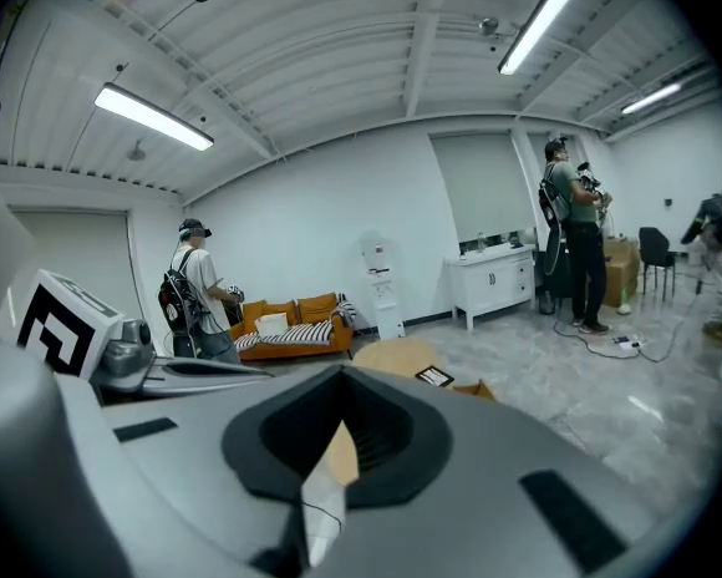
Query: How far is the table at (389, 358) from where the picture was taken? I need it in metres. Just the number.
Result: 1.07
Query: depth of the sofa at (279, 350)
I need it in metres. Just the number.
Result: 1.94
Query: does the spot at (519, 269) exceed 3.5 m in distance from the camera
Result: Nope.
